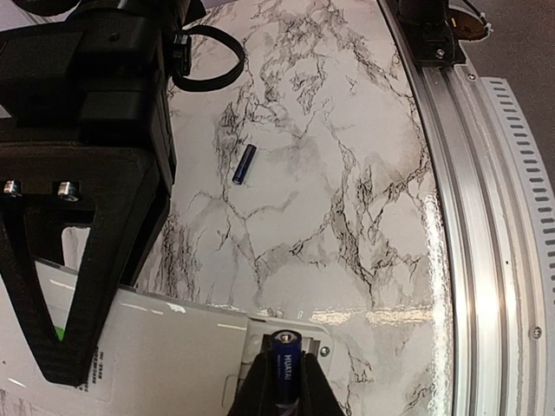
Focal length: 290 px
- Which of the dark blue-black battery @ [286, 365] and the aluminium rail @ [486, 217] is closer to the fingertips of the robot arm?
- the dark blue-black battery
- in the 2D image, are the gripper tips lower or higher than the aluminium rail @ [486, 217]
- lower
